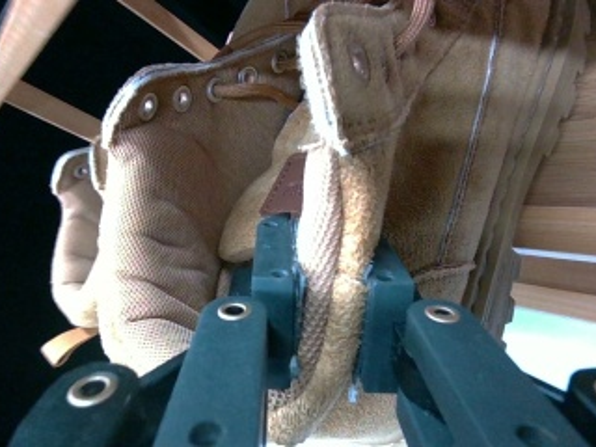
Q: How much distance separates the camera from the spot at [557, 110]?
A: 0.179 m.
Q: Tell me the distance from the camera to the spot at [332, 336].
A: 0.084 m.
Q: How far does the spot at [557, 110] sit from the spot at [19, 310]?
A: 1.226 m.
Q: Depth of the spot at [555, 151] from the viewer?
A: 0.183 m.
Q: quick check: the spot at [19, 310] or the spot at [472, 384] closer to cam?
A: The spot at [472, 384].
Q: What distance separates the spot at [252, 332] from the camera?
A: 0.068 m.
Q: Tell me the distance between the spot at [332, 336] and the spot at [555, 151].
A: 0.156 m.
